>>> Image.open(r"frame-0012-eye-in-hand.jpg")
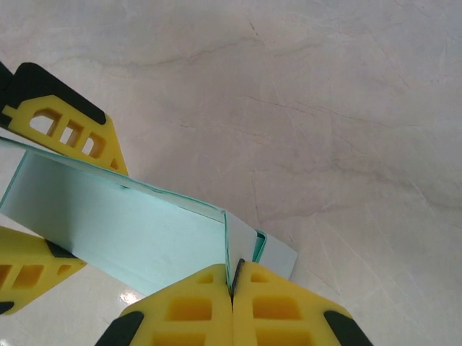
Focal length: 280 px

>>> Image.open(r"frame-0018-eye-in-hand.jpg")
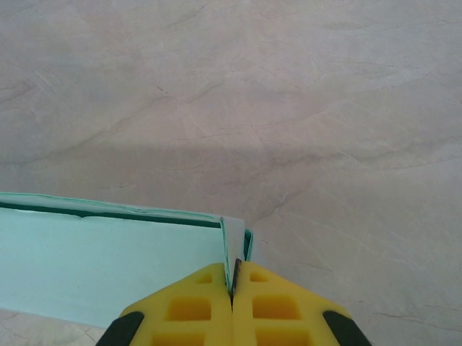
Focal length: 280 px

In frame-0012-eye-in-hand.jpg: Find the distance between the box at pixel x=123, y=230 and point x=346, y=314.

That's roughly 0.097 meters.

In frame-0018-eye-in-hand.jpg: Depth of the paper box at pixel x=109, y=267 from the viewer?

Depth: 0.100 meters.

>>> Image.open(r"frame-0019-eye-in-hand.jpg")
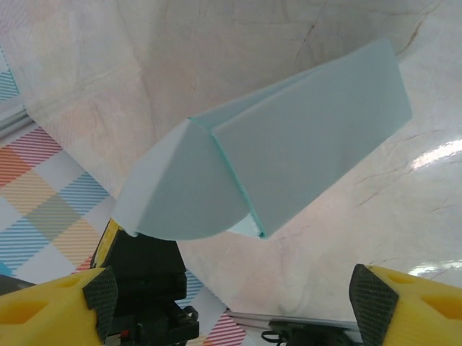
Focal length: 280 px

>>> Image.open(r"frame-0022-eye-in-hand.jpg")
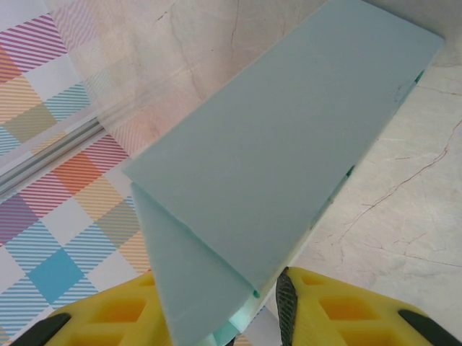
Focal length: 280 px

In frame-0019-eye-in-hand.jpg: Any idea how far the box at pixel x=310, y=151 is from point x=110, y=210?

About 0.723 meters apart.

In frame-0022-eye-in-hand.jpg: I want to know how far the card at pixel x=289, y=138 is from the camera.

0.076 meters.

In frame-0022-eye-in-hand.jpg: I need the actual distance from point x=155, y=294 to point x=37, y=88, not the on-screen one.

The distance is about 0.613 meters.

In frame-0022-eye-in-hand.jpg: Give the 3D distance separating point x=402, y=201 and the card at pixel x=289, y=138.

They're about 0.107 meters apart.

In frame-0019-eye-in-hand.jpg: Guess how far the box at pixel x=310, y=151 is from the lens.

I'd say 0.105 meters.

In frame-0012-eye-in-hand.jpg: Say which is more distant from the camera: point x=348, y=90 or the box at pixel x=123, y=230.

I think point x=348, y=90.

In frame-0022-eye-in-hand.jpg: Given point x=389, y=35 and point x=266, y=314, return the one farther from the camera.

Point x=266, y=314 sits farther back.

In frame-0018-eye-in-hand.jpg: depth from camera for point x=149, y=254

Roughly 0.098 meters from the viewpoint.

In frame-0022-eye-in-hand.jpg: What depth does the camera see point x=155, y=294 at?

0.070 meters.

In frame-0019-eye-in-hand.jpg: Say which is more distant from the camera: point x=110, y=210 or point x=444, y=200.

Point x=110, y=210 is further.

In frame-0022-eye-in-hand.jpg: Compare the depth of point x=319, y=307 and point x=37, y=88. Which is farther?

Point x=37, y=88 is further away.

